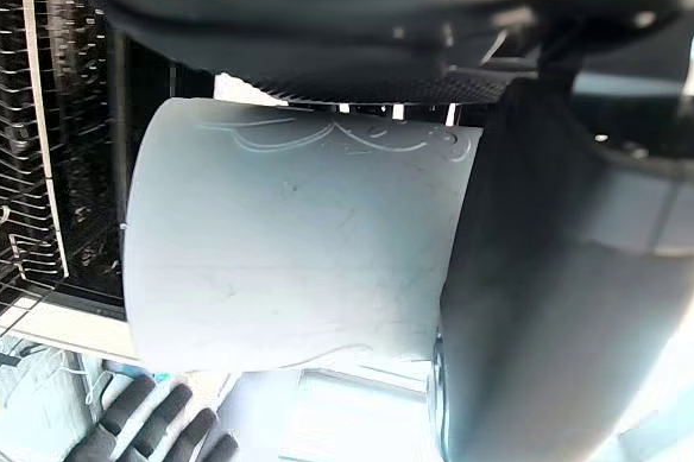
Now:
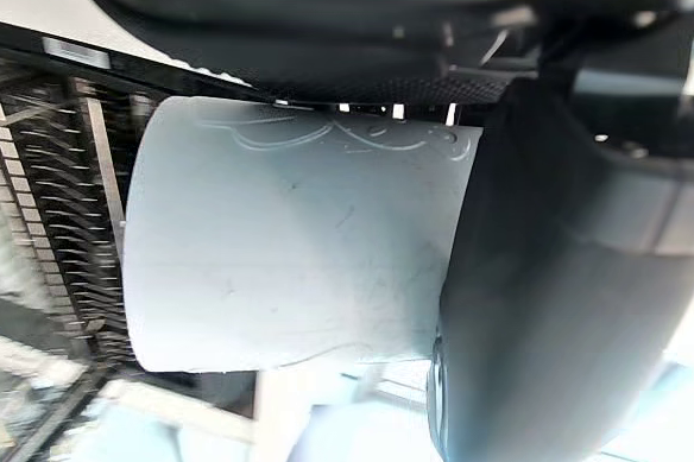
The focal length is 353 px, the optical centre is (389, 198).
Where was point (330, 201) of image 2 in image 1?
moved
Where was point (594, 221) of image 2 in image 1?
on the gripper
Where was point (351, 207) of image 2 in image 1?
moved
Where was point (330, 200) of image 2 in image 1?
moved
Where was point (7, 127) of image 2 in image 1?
out of view
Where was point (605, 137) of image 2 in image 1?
on the gripper
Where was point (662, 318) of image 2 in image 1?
on the gripper
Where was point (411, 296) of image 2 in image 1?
moved
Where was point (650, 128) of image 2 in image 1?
on the gripper
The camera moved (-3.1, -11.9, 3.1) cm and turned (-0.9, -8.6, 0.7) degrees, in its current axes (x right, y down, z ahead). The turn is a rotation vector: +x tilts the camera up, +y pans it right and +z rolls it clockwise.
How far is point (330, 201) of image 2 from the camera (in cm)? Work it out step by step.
Match in image 1: it moved, so can't triangulate
Depth by eye ≈ 7.5 cm
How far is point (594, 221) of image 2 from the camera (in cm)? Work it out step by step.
Match in image 1: it moves with the camera, so can't triangulate
Depth by eye ≈ 3.9 cm
